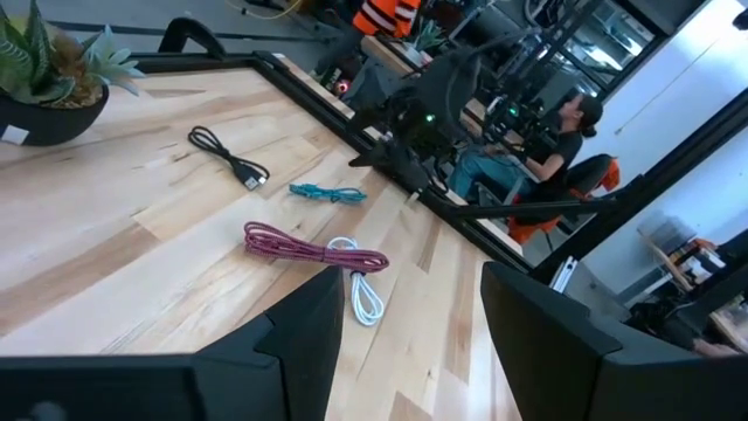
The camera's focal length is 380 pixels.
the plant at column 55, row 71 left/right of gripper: left
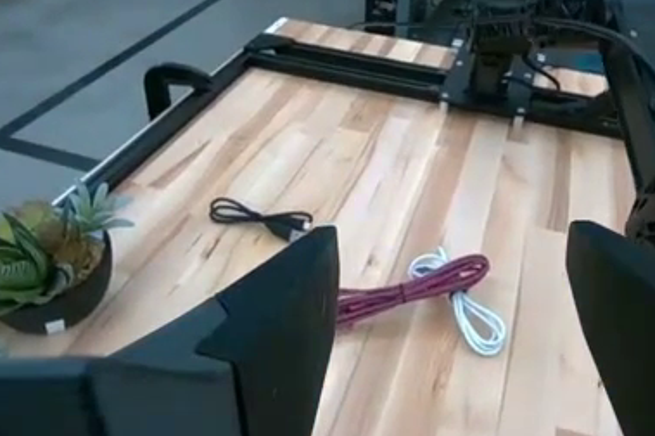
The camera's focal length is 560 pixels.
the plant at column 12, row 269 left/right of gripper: left
